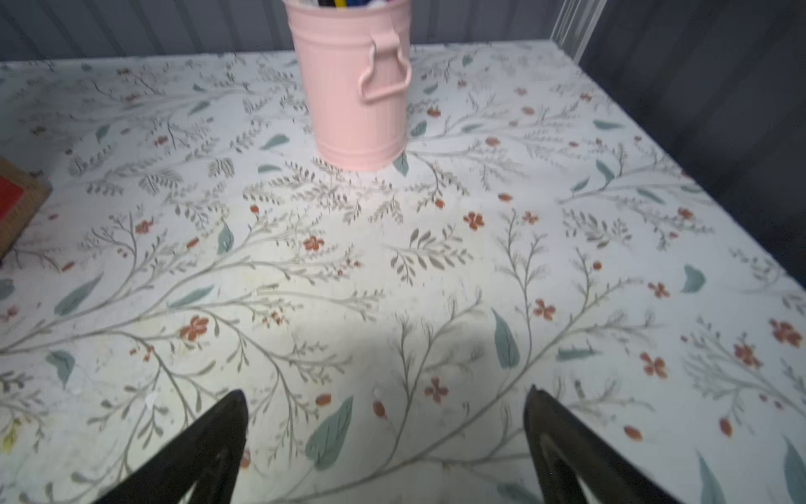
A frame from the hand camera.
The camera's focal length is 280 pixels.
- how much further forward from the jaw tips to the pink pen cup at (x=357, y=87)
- roughly 15.9 cm
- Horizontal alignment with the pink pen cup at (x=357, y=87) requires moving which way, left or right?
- left
